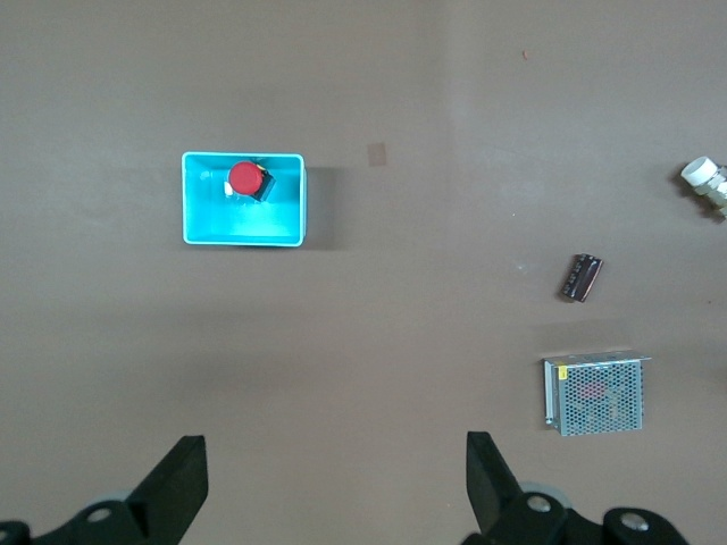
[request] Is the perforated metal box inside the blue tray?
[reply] No, it's outside the tray
[request] how about the dark small cylinder at (581, 277), is it farther than 400 millimeters from the camera
(Y/N)
[reply] Y
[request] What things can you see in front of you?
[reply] I can see a bright blue tray holding a red-topped object, a dark cylinder, a perforated metal box and a clear container with a white cap.
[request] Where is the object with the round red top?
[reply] In the blue tray
[request] I want to know how far the spot at (365, 275) is from the camera. No need to be exact.
[reply] 600 millimeters
